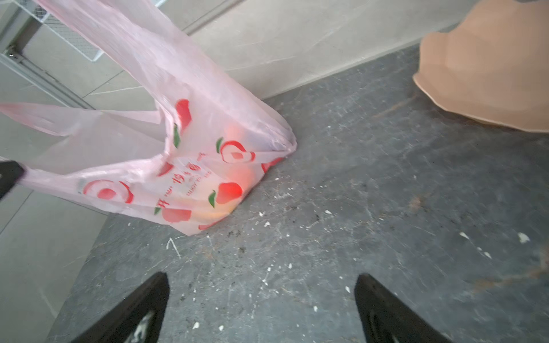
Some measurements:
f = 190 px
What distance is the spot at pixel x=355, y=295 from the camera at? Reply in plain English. From the viewpoint of this photo, the spot at pixel x=355, y=295 is 90 millimetres away.
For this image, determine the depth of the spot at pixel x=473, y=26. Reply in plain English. From the viewpoint of this photo, the spot at pixel x=473, y=26 is 315 millimetres away.
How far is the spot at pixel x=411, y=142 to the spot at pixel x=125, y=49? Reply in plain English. The straight-line distance between the spot at pixel x=411, y=142 and the spot at pixel x=125, y=49 is 415 millimetres.
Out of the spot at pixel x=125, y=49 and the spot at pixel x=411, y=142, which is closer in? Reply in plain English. Comparing how far the spot at pixel x=125, y=49 and the spot at pixel x=411, y=142 are from the camera, the nearer is the spot at pixel x=125, y=49.
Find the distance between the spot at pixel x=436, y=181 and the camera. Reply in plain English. The distance between the camera and the spot at pixel x=436, y=181 comes out to 273 millimetres.
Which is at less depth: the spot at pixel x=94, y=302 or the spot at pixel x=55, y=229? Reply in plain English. Between the spot at pixel x=94, y=302 and the spot at pixel x=55, y=229, the one more in the foreground is the spot at pixel x=94, y=302.
